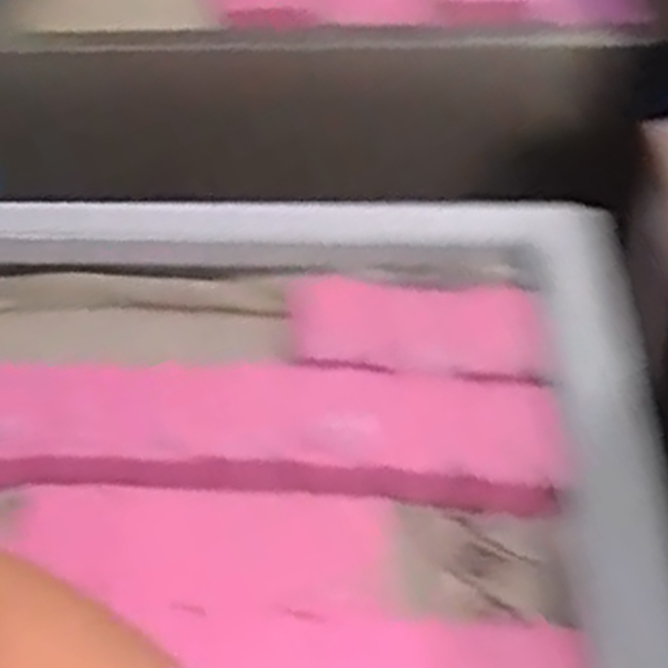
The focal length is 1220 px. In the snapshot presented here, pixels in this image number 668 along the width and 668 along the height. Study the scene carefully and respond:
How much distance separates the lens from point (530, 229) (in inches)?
29.52

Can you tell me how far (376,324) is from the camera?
74.2 centimetres

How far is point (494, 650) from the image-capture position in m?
0.560

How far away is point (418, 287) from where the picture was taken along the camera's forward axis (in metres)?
0.745

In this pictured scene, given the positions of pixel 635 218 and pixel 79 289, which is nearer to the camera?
pixel 635 218

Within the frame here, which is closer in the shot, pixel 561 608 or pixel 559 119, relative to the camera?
pixel 561 608

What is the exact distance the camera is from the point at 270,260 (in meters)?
0.753

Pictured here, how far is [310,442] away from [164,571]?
103 millimetres

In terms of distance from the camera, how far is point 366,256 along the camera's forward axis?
751 millimetres

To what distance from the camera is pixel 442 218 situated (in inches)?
29.85

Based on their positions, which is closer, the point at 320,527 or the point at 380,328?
the point at 320,527

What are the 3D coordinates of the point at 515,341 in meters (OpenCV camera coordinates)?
(0.107, 0.004, 0.736)

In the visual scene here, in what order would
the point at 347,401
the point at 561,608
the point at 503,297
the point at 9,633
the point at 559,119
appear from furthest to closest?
1. the point at 559,119
2. the point at 503,297
3. the point at 347,401
4. the point at 561,608
5. the point at 9,633

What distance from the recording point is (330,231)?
0.755 meters

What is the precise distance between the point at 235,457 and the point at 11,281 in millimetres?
224

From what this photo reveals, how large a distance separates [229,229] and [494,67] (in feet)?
0.736

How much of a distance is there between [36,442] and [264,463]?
0.121 metres

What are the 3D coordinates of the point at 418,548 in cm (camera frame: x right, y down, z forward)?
(4.2, 10.8, 62.0)

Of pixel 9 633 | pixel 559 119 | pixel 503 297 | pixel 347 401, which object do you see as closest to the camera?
pixel 9 633

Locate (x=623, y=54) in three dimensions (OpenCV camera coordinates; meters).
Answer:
(0.190, -0.184, 0.818)

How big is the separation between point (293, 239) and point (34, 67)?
0.250 meters

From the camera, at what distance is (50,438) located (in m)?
0.638

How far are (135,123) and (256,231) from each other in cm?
21.5
